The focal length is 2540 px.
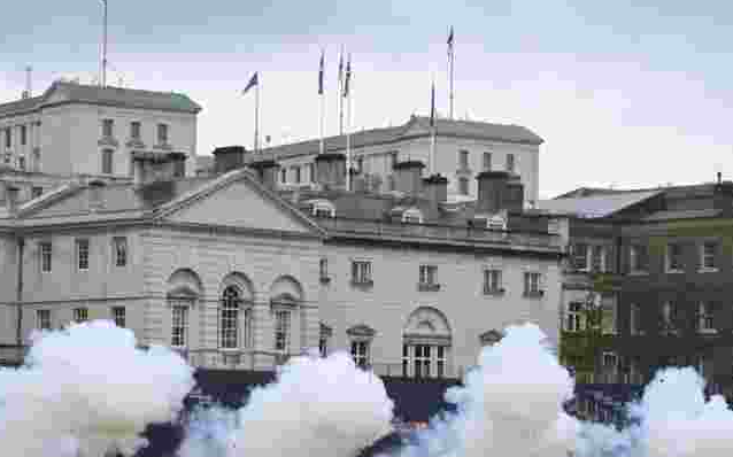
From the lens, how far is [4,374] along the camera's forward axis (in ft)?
229

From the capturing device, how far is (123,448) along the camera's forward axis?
237ft

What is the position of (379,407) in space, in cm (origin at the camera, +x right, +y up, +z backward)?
(40, -536, -7618)

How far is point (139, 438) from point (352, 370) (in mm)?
7773

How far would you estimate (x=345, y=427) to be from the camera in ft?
248

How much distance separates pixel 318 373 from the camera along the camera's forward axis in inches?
2994

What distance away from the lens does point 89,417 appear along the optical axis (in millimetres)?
69399

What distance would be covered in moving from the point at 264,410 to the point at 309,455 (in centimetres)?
189

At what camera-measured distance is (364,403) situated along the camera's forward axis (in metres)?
75.6

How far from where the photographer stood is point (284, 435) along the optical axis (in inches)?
2963

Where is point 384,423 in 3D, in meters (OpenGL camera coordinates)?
(0.54, -5.85, -76.23)

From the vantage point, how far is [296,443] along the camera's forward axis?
7538 cm

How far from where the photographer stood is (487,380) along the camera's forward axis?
79168 millimetres

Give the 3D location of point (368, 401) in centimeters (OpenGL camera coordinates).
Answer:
(5, -516, -7580)
